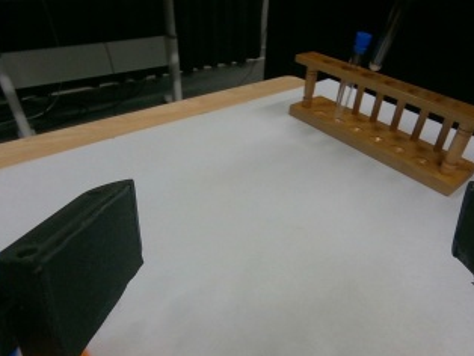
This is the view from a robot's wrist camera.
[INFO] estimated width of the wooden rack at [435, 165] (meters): 0.089
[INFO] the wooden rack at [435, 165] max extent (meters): 0.214
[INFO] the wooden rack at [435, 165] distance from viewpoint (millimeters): 367
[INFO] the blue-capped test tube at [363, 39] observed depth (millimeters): 372
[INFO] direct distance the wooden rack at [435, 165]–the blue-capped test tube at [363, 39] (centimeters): 16.4
